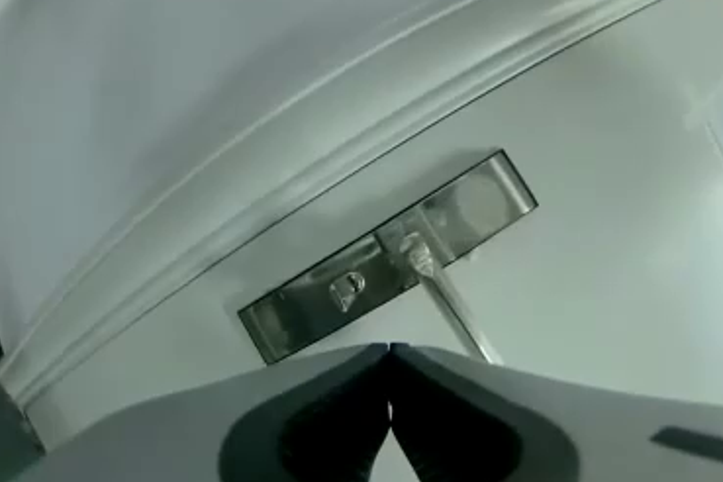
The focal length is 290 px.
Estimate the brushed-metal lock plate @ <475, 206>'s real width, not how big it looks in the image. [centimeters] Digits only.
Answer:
6.4
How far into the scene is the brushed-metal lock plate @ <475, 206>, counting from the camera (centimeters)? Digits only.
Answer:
27.9
